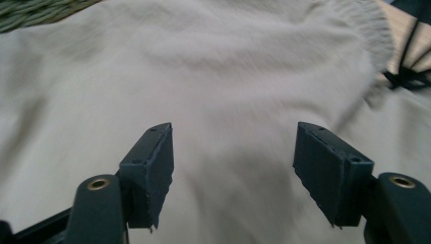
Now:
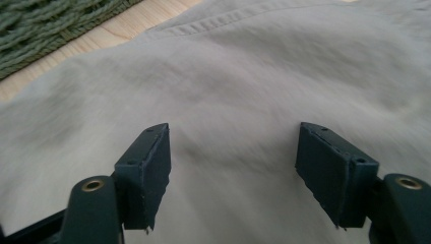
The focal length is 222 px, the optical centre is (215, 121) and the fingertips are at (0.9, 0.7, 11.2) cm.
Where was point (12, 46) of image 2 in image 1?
[35, 9]
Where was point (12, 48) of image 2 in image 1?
[35, 11]
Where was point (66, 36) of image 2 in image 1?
[75, 6]
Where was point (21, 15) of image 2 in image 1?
out of view
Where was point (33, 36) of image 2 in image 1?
[52, 2]
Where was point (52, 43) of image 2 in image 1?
[63, 11]
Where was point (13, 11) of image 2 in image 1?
out of view
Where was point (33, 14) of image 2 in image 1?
out of view
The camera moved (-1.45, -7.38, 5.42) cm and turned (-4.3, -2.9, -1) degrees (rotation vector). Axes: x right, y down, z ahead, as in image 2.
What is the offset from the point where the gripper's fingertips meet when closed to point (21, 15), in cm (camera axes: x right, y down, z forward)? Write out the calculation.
Match in image 1: out of view, so can't triangulate
Depth ≈ 13.4 cm
Right of the camera = (x - centre x) × depth / focal length = (21 - 215) × 13.4 / 222 = -11.7 cm
Down from the camera = (y - centre y) × depth / focal length = (15 - 121) × 13.4 / 222 = -6.4 cm
From the fingertips = (right, down, depth) - fingertips = (-11.7, -6.4, 13.4) - (0.9, 0.7, 11.2) = (-12.6, -7.1, 2.2) cm
Between the fingers? no
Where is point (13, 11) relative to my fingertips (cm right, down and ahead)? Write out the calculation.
Match in image 1: out of view, so can't triangulate
Depth ≈ 13.0 cm
Right of the camera = (x - centre x) × depth / focal length = (13 - 215) × 13.0 / 222 = -11.8 cm
Down from the camera = (y - centre y) × depth / focal length = (11 - 121) × 13.0 / 222 = -6.4 cm
From the fingertips = (right, down, depth) - fingertips = (-11.8, -6.4, 13.0) - (0.9, 0.7, 11.2) = (-12.7, -7.1, 1.8) cm
Between the fingers? no
